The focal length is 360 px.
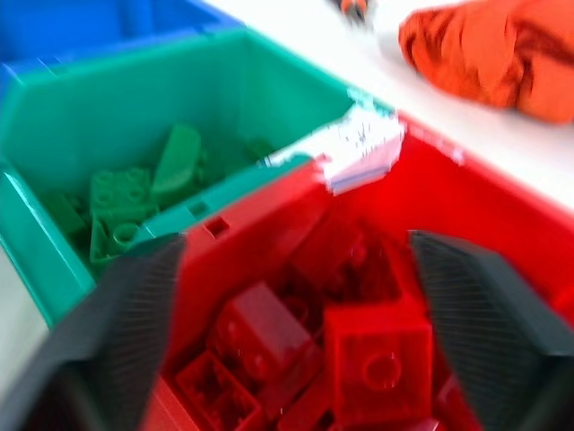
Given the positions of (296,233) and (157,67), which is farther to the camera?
(157,67)

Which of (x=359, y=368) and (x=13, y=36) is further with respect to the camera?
(x=13, y=36)

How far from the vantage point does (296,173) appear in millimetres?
149

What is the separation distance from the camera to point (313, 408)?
0.13 m

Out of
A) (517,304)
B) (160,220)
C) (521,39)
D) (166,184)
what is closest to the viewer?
(517,304)

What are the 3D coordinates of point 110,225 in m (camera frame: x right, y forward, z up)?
(-0.087, 0.179, -0.006)

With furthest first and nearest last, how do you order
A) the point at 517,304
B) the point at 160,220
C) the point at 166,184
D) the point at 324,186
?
the point at 166,184 > the point at 324,186 > the point at 160,220 > the point at 517,304

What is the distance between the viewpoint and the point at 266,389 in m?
0.13

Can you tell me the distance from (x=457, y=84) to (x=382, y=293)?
0.31 metres

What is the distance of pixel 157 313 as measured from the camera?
0.07 m

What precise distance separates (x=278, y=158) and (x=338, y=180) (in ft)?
0.09

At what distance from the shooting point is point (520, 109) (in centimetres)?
36.7

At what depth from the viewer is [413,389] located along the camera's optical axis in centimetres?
12.0

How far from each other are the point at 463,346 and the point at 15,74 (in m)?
0.20

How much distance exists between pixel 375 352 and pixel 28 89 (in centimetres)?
18.3

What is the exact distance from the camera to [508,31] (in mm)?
323

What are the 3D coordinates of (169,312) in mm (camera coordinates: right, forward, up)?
(-26, 82, -23)

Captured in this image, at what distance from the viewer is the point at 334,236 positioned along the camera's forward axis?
0.17 meters

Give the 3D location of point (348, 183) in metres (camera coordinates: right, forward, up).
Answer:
(0.031, 0.169, 0.014)

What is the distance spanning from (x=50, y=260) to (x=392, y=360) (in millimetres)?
131

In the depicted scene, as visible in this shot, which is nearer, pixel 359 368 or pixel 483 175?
pixel 359 368

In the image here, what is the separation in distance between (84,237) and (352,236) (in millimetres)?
134

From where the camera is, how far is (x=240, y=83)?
0.24 metres
